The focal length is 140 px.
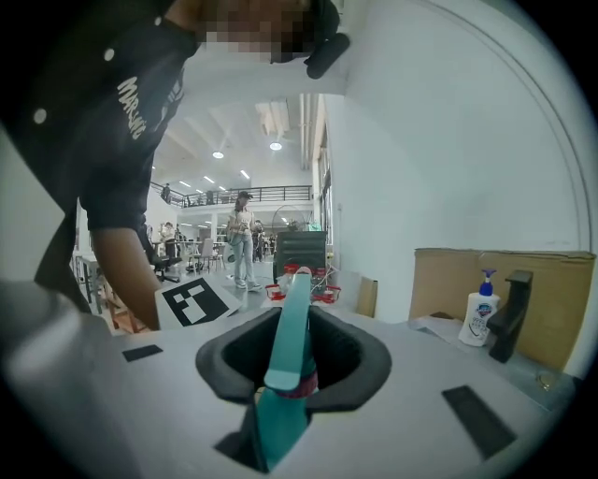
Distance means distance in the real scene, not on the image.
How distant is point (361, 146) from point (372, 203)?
1.763 feet

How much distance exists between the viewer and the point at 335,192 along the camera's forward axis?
6.915 feet

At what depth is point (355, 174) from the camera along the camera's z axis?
1.258 meters

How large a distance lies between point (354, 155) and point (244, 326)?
1535 mm

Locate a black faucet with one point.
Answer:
(511,314)

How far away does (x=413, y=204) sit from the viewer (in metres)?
0.539

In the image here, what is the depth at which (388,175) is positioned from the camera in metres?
0.726

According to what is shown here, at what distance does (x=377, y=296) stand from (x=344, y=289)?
280mm

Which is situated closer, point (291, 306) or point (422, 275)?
point (291, 306)

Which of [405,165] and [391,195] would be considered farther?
[391,195]

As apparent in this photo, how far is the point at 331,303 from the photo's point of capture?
0.815 m

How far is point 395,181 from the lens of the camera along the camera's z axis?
65.9 centimetres

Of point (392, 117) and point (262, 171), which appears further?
point (262, 171)

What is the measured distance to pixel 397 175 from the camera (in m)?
0.637

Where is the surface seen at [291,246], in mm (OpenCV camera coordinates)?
(-45, 115, 1378)

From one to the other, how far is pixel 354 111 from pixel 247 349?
1.662 metres

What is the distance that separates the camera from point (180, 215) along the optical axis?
4917 millimetres

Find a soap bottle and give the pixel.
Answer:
(481, 318)

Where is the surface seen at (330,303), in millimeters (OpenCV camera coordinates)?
(208, 426, 815)
